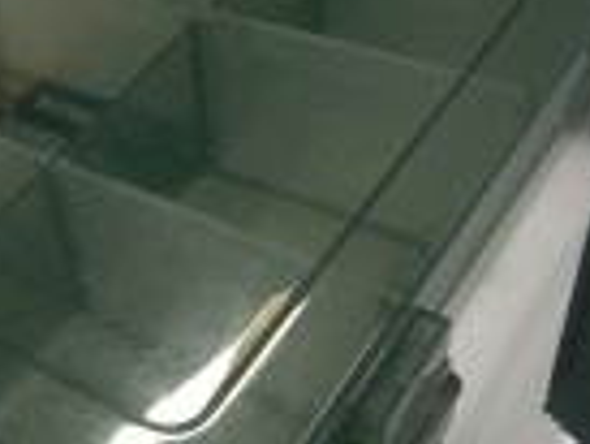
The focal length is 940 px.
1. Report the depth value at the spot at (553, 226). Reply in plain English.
I'd say 21.0 centimetres.
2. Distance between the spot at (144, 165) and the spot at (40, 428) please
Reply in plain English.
Just about 6.2 centimetres.
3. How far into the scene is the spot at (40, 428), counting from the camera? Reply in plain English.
I'd estimate 15.1 centimetres.
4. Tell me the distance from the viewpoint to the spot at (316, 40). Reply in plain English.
I'd say 18.1 centimetres.
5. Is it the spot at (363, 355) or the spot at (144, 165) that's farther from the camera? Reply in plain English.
Looks like the spot at (144, 165).
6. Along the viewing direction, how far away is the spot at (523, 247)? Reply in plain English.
Somewhere near 20.5 centimetres.
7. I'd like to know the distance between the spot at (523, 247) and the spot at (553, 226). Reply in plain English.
I get 0.9 centimetres.
